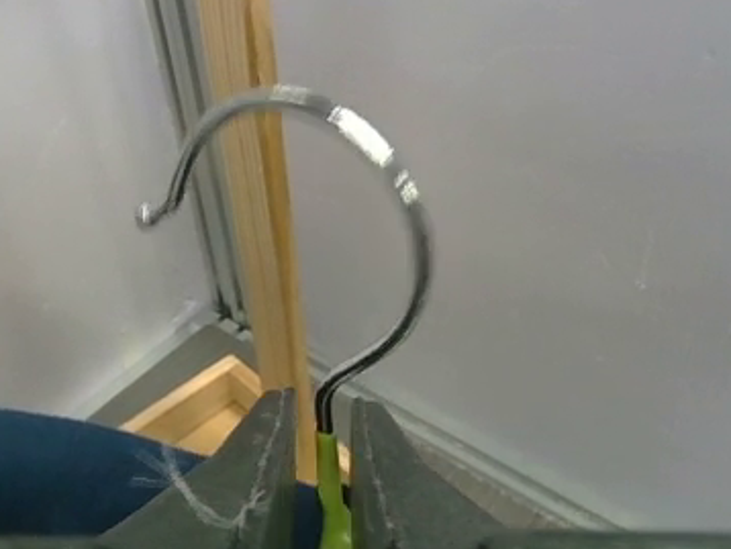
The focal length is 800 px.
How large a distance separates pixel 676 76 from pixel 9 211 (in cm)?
51.7

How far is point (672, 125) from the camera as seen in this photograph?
0.495m

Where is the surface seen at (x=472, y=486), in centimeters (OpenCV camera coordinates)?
(9.5, 18.9, 70.5)

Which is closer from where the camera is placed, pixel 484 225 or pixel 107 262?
pixel 484 225

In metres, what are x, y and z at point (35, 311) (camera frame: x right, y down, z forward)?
(-0.302, 0.034, 0.720)

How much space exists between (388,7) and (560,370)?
0.316m

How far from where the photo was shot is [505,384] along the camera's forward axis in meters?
0.717

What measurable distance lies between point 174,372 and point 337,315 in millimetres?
184

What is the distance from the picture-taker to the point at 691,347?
1.881 ft

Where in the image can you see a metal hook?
(364, 133)

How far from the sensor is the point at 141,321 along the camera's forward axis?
2.753 feet

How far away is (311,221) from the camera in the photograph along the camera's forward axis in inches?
30.10

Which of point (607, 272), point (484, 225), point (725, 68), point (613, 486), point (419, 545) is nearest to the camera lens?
point (419, 545)

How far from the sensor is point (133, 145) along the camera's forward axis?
2.442 feet

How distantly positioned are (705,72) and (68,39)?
0.477 meters

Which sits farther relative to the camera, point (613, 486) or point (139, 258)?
point (139, 258)

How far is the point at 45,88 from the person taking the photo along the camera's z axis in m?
0.649

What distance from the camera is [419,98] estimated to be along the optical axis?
0.603m
